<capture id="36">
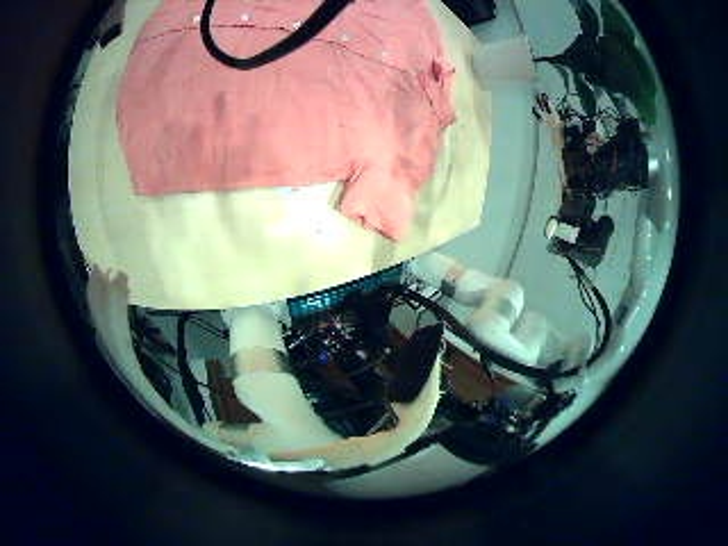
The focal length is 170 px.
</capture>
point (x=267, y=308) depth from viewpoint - 236 mm.
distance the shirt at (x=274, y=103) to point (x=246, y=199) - 127 mm.
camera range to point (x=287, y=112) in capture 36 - 202 mm.
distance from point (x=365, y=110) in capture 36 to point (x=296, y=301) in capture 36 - 389 mm.
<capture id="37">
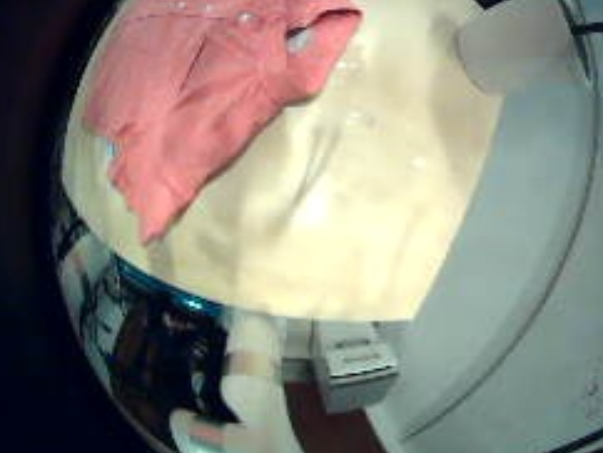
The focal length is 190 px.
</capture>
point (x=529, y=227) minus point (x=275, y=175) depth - 53 mm.
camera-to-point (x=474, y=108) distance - 196 mm.
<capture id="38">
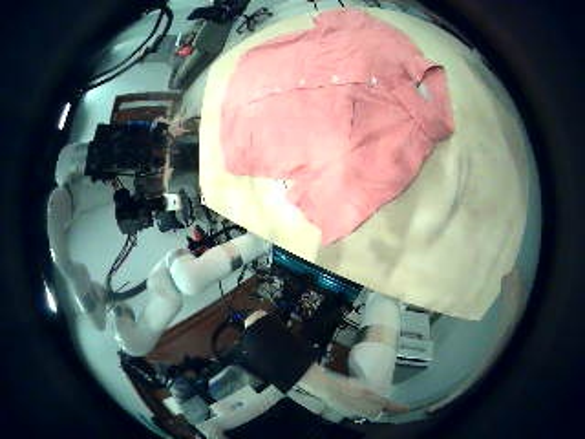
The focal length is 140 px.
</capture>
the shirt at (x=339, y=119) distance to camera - 222 mm.
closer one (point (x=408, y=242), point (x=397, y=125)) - Point (x=397, y=125).
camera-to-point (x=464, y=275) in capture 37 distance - 575 mm.
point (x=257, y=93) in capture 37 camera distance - 209 mm.
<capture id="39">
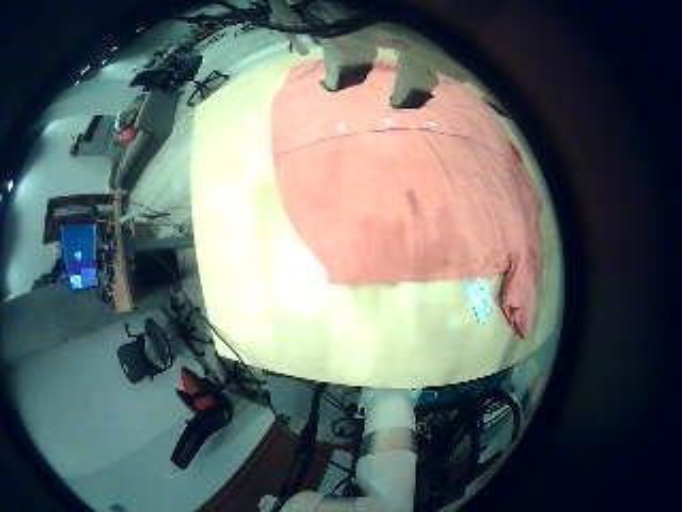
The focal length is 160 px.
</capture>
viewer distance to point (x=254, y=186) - 257 mm.
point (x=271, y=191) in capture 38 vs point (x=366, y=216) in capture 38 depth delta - 141 mm.
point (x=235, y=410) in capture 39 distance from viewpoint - 1326 mm.
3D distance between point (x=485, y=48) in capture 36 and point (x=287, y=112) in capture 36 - 642 mm.
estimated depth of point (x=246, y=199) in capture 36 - 194 mm.
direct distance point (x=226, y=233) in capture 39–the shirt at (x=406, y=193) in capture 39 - 312 mm.
